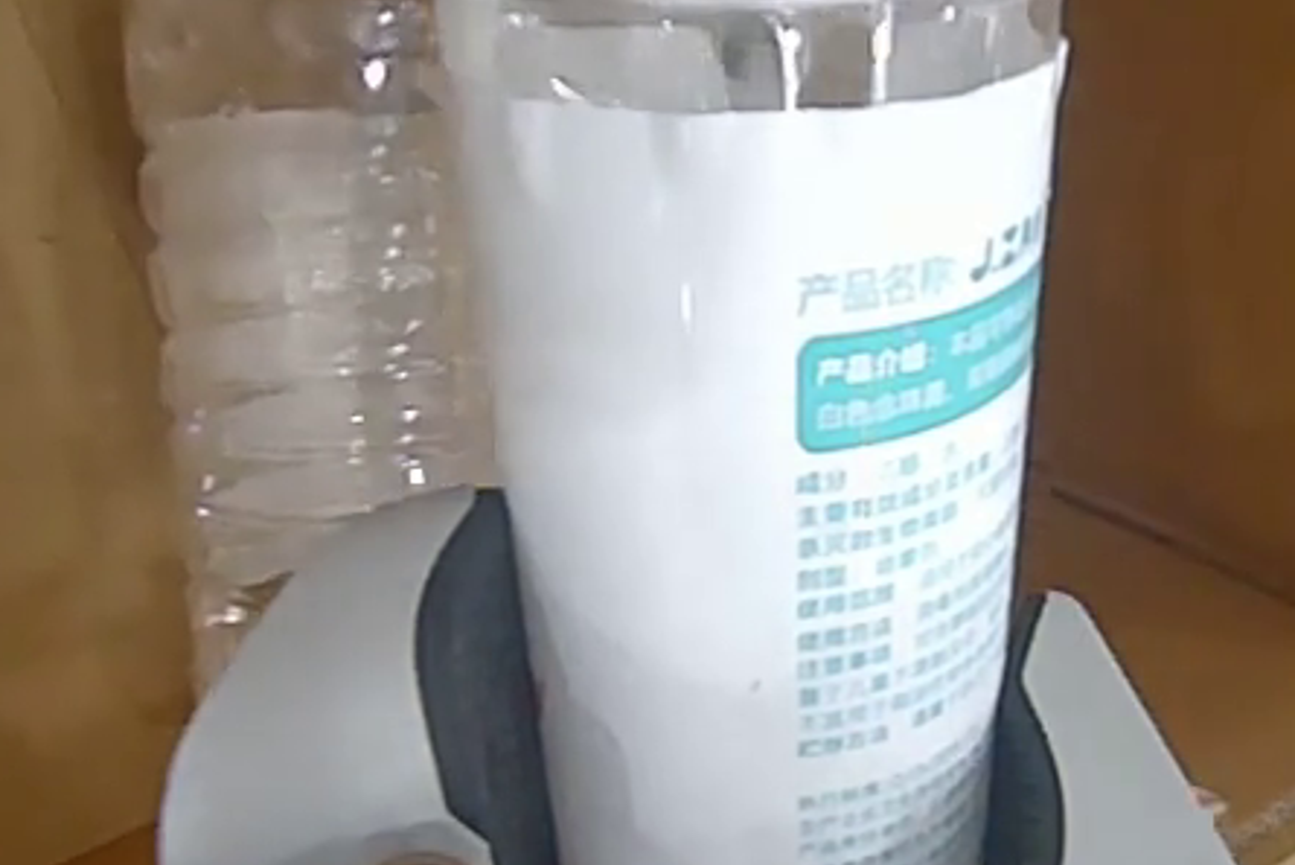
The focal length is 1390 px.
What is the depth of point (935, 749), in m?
0.104
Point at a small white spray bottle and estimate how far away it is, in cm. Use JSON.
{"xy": [746, 74], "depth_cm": 7.5}
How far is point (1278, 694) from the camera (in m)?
0.247
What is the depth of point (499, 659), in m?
0.107
